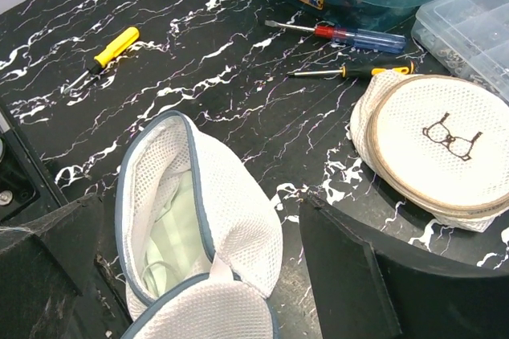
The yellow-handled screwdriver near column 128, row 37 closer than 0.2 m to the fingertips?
nope

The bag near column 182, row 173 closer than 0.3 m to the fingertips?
yep

